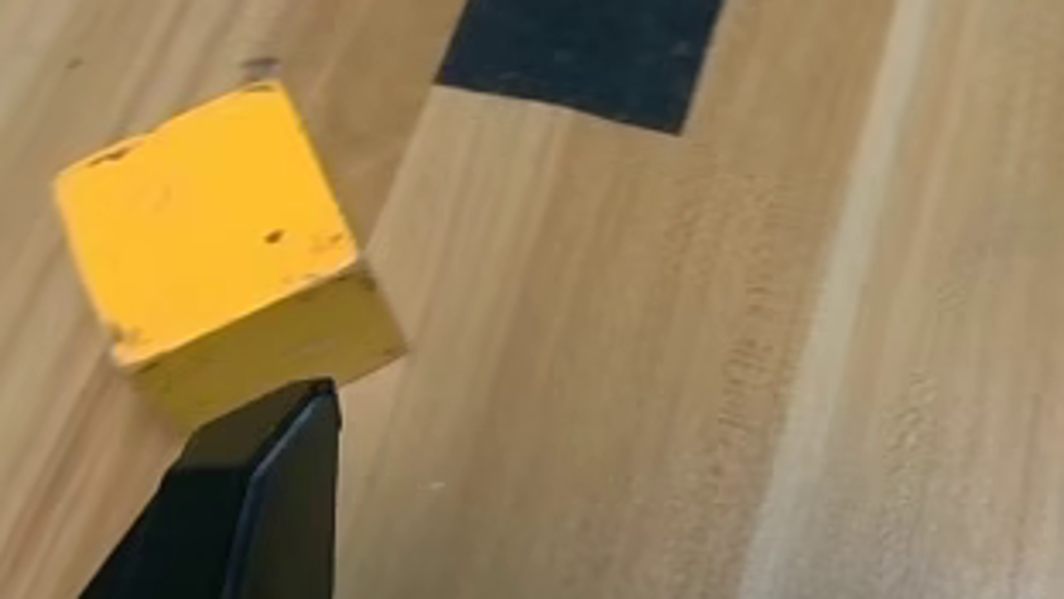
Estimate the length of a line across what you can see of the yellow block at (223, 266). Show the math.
Real size ≈ 3.9 cm
Edge pixels: (105, 321), (341, 212)
Apparent size = √((341 − 105)² + (321 − 212)²) = 260 px
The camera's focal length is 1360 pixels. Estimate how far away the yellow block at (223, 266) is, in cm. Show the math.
Depth = focal length × real size / apparent size = 1360 × 3.9 / 260 = 20.4 cm
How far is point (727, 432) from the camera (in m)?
0.226
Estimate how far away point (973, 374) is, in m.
0.225
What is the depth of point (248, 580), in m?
0.090
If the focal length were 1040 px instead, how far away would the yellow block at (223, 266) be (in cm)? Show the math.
Depth = focal length × real size / apparent size = 1040 × 3.9 / 260 = 15.6 cm
